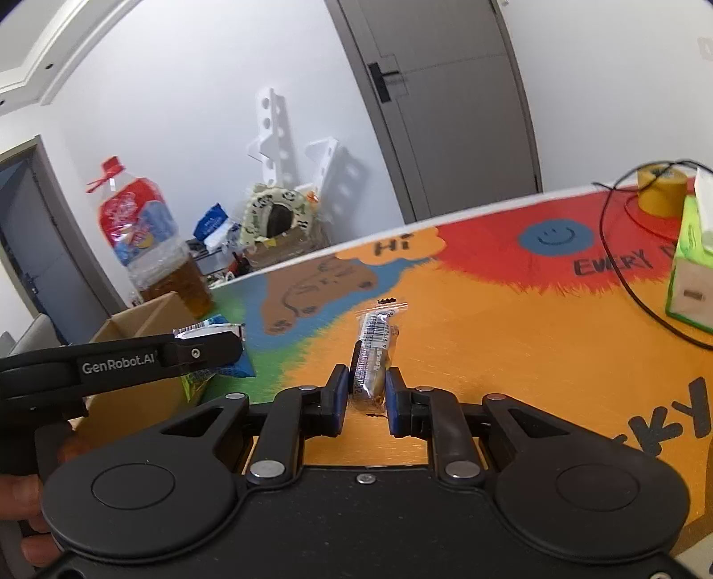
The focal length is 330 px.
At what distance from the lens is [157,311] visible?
0.930 ft

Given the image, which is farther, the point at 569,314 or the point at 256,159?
the point at 256,159

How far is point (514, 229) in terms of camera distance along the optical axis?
389mm

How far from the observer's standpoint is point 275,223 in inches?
66.01

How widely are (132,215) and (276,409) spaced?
460 mm

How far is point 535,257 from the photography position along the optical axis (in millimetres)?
327

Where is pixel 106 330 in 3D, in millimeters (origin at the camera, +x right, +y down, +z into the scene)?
(-343, 48, 340)

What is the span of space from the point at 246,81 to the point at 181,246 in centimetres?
159.6

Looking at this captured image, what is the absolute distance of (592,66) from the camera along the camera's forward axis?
73.2 cm

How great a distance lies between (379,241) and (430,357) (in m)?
0.26

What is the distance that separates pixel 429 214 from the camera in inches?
75.27

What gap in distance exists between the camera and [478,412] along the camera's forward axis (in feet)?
0.29

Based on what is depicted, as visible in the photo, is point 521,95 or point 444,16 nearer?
point 444,16

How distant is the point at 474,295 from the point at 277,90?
1.78 m

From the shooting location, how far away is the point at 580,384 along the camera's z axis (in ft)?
0.62

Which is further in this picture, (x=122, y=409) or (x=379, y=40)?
(x=379, y=40)

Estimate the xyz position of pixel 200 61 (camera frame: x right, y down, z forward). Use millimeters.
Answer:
(-974, -1370, 1428)

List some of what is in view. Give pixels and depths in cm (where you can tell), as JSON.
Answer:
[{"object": "clear-wrapped snack bar", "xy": [376, 343]}, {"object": "open cardboard box", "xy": [133, 318], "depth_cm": 34.1}]
